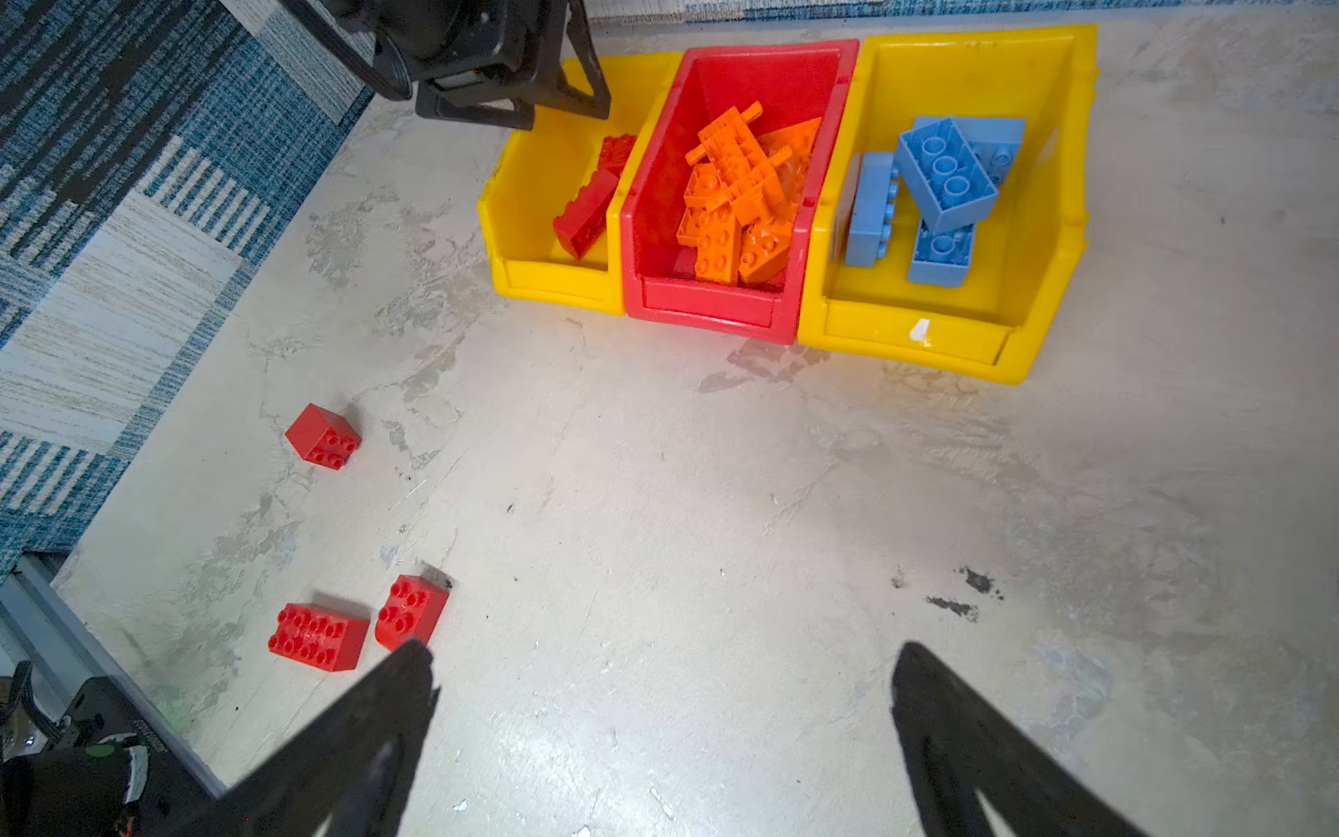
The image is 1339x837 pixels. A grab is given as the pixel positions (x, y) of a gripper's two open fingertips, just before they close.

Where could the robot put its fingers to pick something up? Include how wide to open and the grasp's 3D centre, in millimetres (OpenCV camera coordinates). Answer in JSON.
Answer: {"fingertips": [[310, 679], [339, 594]], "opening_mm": 54, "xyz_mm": [-247, 154, 345]}

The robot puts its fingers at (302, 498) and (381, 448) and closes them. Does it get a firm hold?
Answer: No

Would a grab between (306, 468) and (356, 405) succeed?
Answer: Yes

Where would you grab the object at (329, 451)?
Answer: [[313, 469], [357, 414]]

